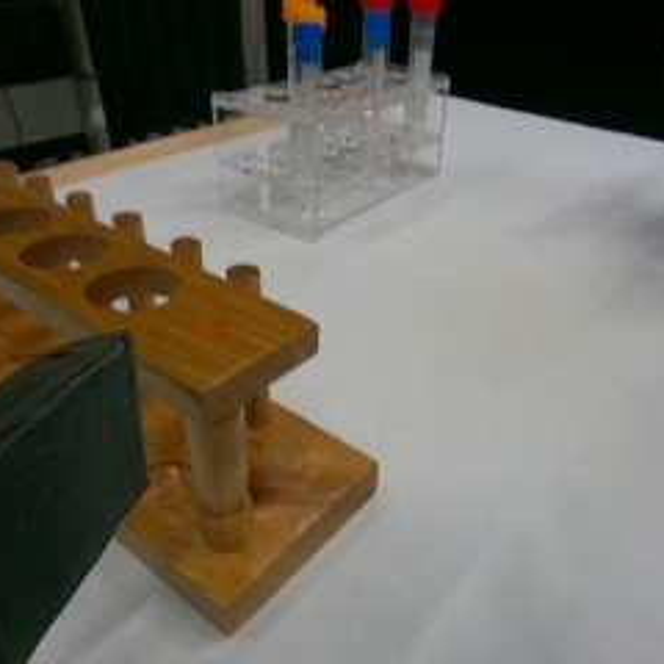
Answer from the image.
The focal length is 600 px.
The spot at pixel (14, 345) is 0.6in above the table.
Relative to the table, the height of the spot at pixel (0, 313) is 0.6in.
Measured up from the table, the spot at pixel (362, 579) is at 0.0in.
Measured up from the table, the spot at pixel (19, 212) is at 3.3in.
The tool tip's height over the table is 3.7in.
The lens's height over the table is 6.4in.
